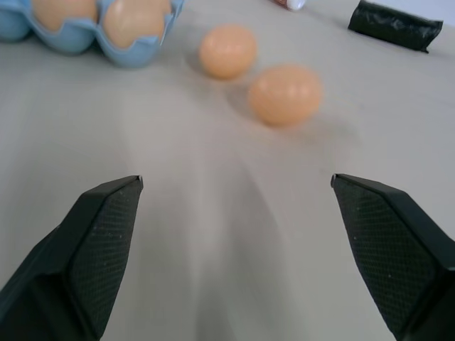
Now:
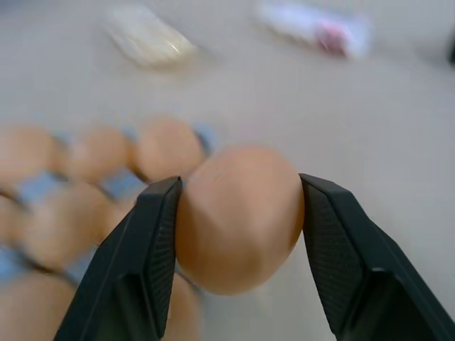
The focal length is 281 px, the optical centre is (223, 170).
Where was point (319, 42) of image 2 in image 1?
[278, 1]
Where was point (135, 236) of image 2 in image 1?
on the gripper
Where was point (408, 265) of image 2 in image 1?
on the gripper
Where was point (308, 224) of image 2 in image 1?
on the gripper
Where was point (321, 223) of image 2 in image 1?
on the gripper
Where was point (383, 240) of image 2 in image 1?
on the gripper
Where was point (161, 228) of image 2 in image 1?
on the gripper
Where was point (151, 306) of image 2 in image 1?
on the gripper
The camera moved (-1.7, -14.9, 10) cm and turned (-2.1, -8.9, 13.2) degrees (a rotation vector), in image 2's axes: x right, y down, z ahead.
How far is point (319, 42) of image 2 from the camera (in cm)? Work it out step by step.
In image 1: (278, 1)
Lens distortion: small
With the camera's turn undone = (278, 1) rotated by (2.1, 8.9, -13.2) degrees = (282, -33)
Disparity in y = -33 - 42 = -75 px
Pixels from centre = -33 - 170 = -203 px
Depth = (focal length * move down - pixels from centre * move ahead) / disparity = (281 * (-14.9) - (-203) * 10) / (-75) = (-4186.9 - (-2030)) / (-75) = -2156.9 / (-75) = 28.8 cm
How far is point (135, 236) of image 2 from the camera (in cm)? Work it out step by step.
In image 1: it moves with the camera, so can't triangulate
Depth ~ 6.5 cm
